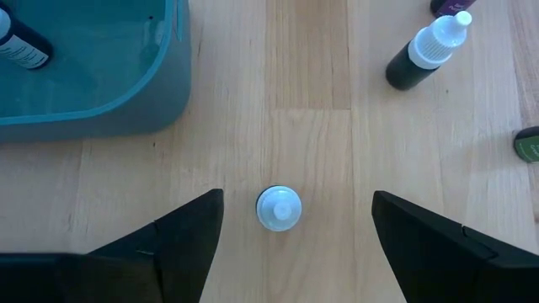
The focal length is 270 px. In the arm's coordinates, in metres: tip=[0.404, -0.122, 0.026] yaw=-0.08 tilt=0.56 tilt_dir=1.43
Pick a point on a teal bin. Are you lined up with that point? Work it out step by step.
Teal bin: at (109, 89)
Spot straight below the gripper: (297, 201)
Error right in the image ≈ -0.095 m
Error up in the image ≈ 0.059 m
Image right, in the arm's axes = (cos(yaw), sin(yaw)) = (cos(-0.08), sin(-0.08)) = (0.997, -0.080)
Image up, in the arm's axes = (-sin(yaw), cos(yaw)) = (0.080, 0.997)
Move = error right × image right + error up × image up = -0.095 × (0.997, -0.080) + 0.059 × (0.080, 0.997) = (-0.090, 0.066) m
Goal = tip + move = (0.404, -0.122) + (-0.090, 0.066) = (0.314, -0.056) m
Length of the move = √((-0.090)² + 0.066²) = 0.112 m
Lined up (within 0.02 m)? 0.112 ≥ 0.02, so no
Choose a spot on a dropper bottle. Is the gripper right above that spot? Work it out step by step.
Dropper bottle: at (427, 51)
Spot straight below the gripper: (297, 201)
Error right in the image ≈ 0.056 m
Error up in the image ≈ 0.064 m
Image right, in the arm's axes = (cos(yaw), sin(yaw)) = (cos(-0.08), sin(-0.08)) = (0.997, -0.080)
Image up, in the arm's axes = (-sin(yaw), cos(yaw)) = (0.080, 0.997)
Move = error right × image right + error up × image up = 0.056 × (0.997, -0.080) + 0.064 × (0.080, 0.997) = (0.061, 0.059) m
Goal = tip + move = (0.404, -0.122) + (0.061, 0.059) = (0.465, -0.063) m
Length of the move = √(0.061² + 0.059²) = 0.085 m
Lined up (within 0.02 m)? 0.085 ≥ 0.02, so no
